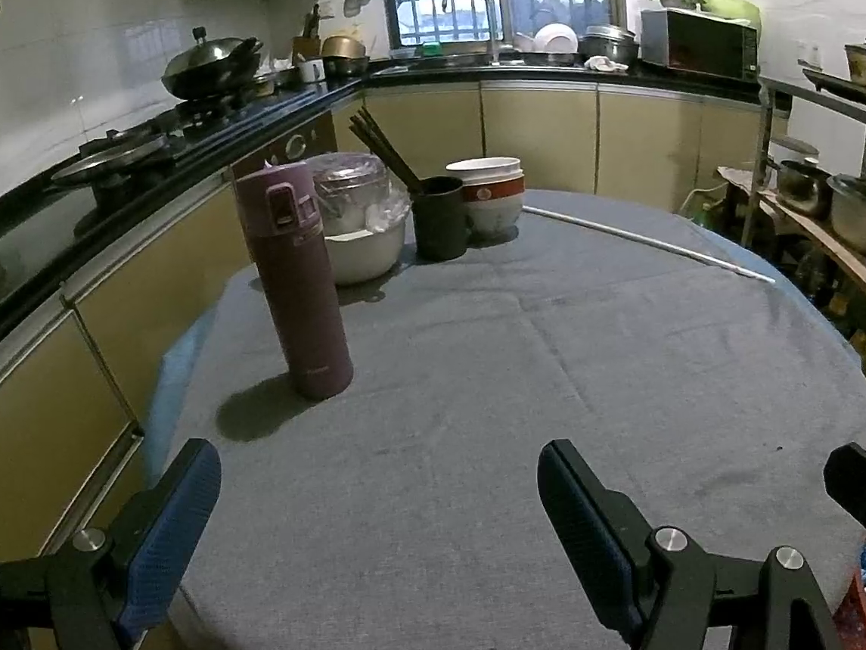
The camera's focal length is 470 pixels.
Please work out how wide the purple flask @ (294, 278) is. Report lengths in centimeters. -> Just about 6.1 cm.
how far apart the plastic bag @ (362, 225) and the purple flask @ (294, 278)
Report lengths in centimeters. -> I get 20.9 cm.
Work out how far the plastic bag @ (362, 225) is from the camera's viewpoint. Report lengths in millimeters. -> Depth: 563 mm.
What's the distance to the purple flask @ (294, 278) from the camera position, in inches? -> Roughly 14.9 in from the viewpoint.
